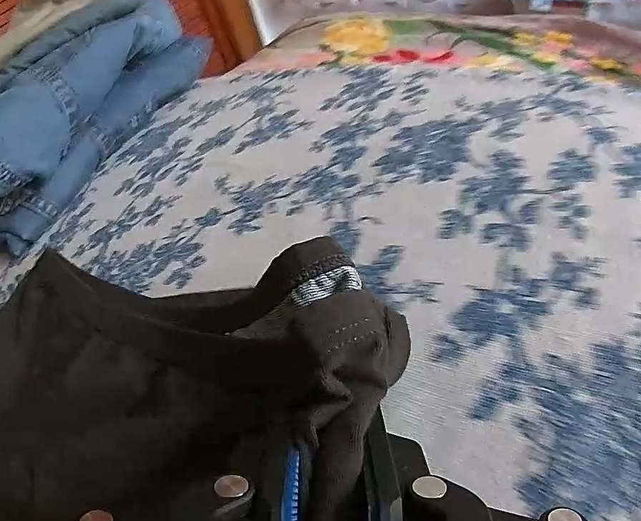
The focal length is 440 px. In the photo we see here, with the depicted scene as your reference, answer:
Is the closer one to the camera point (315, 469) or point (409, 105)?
point (315, 469)

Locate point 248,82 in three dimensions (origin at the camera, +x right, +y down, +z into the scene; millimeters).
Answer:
(-59, -146, 337)

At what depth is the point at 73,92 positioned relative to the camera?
0.26m

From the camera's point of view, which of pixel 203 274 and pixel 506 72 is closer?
pixel 203 274

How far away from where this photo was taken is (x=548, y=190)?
168 millimetres

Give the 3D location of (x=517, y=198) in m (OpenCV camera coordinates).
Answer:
(0.081, -0.027, 0.170)

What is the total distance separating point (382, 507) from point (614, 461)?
0.08 metres

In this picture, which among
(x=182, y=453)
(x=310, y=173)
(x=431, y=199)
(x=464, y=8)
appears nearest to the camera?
(x=182, y=453)

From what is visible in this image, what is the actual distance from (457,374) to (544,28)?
1.16 meters

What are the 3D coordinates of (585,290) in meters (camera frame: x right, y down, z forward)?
(0.091, 0.009, 0.132)

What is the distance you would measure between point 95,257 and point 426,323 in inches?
7.21

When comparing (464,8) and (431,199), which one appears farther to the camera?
(464,8)

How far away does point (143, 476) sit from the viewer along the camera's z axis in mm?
110

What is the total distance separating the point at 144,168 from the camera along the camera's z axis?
0.28 meters

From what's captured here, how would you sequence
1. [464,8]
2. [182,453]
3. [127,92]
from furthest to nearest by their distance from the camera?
[464,8] → [127,92] → [182,453]

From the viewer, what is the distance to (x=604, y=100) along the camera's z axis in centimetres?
20.5

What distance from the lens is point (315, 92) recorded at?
285mm

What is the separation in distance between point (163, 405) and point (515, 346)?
111mm

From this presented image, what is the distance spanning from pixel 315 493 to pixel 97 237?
0.22 meters

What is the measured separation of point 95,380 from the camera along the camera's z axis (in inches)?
5.55

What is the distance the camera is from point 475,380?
0.12 m

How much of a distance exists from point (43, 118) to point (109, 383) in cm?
20.4

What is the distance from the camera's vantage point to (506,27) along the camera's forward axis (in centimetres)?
96.2
